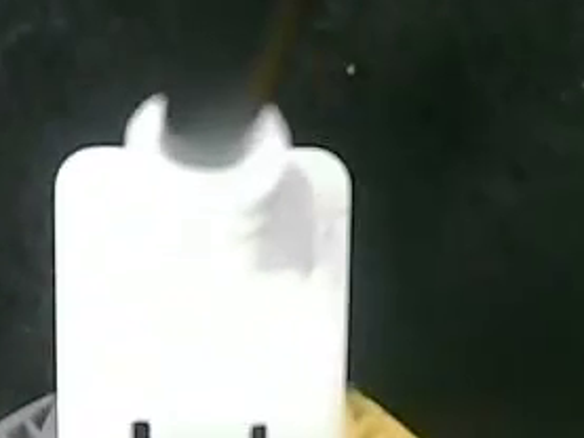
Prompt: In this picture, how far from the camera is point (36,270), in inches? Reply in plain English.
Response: From the viewpoint of this photo, point (36,270) is 4.9 in away.

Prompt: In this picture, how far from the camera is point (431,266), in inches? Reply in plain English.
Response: From the viewpoint of this photo, point (431,266) is 5.1 in away.

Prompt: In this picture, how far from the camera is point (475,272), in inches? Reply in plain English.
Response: From the viewpoint of this photo, point (475,272) is 5.1 in away.

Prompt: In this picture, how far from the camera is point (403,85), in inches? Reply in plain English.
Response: From the viewpoint of this photo, point (403,85) is 4.9 in away.

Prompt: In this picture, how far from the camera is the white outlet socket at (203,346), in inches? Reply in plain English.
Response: From the viewpoint of this photo, the white outlet socket at (203,346) is 4.1 in away.

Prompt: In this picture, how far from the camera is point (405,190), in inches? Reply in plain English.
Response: From the viewpoint of this photo, point (405,190) is 5.0 in away.

